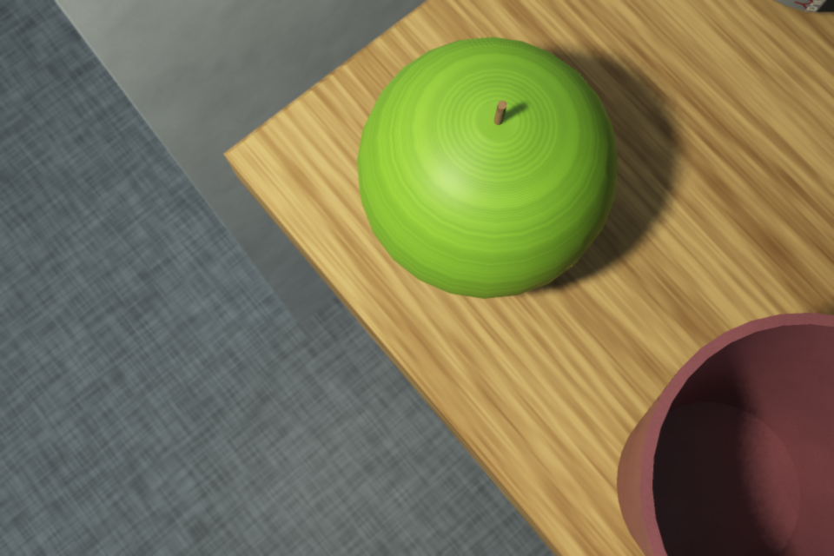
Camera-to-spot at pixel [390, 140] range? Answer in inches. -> The spot at pixel [390, 140] sits about 9.3 inches away.
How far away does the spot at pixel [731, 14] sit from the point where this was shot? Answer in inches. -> Maybe 12.5 inches.
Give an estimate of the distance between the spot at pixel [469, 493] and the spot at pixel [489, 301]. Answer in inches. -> Around 32.4 inches.
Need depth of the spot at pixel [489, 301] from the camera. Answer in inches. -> It's roughly 11.5 inches from the lens.
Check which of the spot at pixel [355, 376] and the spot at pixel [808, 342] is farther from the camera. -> The spot at pixel [355, 376] is more distant.
